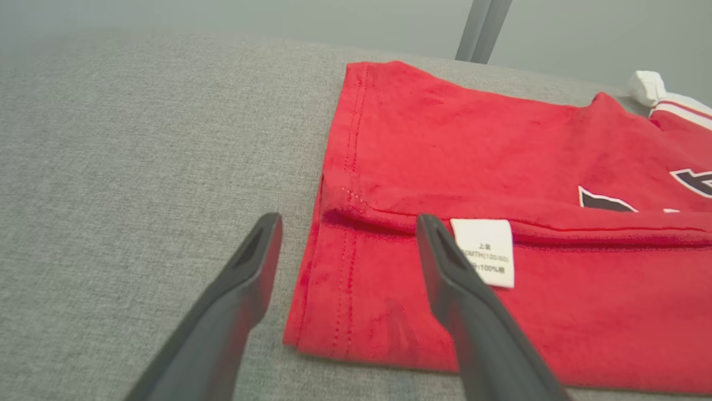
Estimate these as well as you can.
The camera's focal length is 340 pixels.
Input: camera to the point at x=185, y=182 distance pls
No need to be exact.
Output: 6 inches.
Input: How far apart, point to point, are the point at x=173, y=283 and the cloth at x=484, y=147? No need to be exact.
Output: 8 inches.
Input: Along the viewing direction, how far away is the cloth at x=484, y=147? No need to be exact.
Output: 9 inches.
